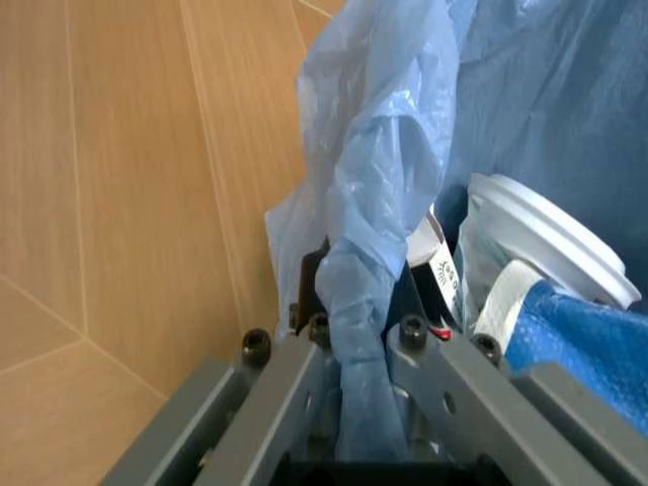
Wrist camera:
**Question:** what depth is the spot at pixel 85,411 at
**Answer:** The depth is 11.0 inches.

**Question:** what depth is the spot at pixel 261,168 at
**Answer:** The depth is 15.1 inches.

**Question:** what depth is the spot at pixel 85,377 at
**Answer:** The depth is 11.4 inches.

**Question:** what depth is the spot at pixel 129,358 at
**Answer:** The depth is 11.7 inches.

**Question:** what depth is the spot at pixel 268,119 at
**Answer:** The depth is 16.0 inches.

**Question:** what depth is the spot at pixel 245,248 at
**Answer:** The depth is 13.7 inches.

